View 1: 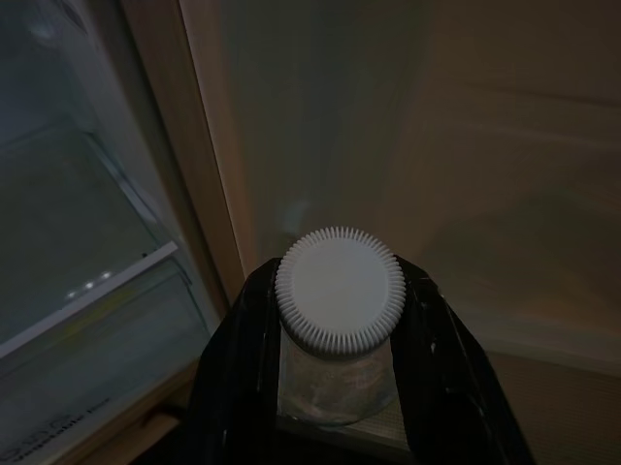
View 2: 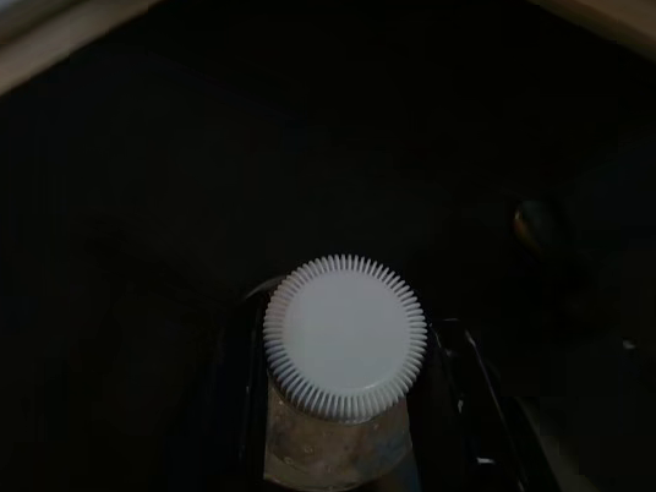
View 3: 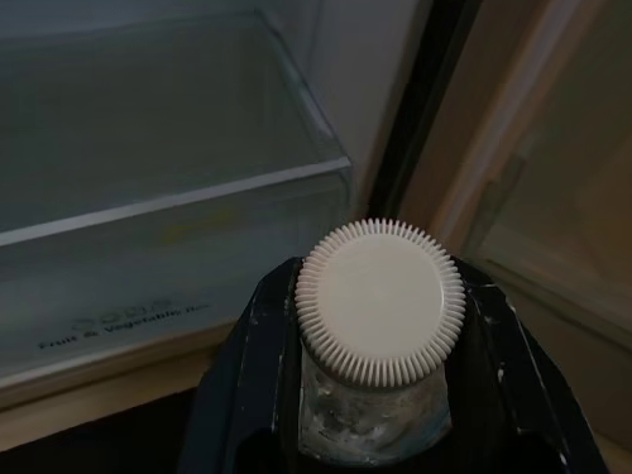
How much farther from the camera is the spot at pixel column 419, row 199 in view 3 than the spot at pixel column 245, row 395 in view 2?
330 mm
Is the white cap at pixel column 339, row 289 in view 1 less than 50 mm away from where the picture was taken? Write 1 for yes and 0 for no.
0
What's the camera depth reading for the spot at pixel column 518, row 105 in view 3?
296 mm
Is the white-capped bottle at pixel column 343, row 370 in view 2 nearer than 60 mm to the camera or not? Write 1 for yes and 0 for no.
0
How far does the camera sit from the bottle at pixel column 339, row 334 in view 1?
80 mm
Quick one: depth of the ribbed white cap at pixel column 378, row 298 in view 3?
83 mm
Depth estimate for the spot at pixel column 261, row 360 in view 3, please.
74 mm
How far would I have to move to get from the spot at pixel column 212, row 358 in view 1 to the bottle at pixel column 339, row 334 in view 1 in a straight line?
25 mm
